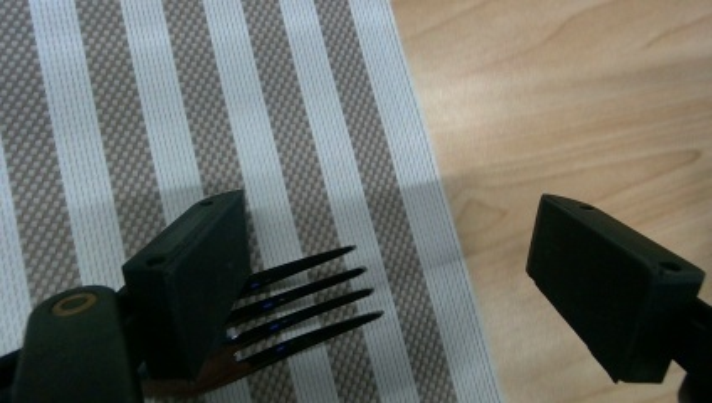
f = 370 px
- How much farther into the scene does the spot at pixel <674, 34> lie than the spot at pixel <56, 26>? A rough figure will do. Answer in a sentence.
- The offset in depth of the spot at pixel <674, 34> relative to the spot at pixel <56, 26> is 5cm.
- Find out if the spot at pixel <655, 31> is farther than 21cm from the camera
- no
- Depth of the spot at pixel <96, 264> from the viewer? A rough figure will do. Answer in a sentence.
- The spot at pixel <96, 264> is at a depth of 9cm.
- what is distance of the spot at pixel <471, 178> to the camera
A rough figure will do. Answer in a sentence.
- The camera depth at the spot at pixel <471, 178> is 12cm.
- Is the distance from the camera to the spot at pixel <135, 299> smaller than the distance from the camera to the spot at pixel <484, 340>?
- yes
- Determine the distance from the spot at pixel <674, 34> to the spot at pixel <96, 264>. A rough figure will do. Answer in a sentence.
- The 3D distance between the spot at pixel <674, 34> and the spot at pixel <96, 264> comes to 22cm.
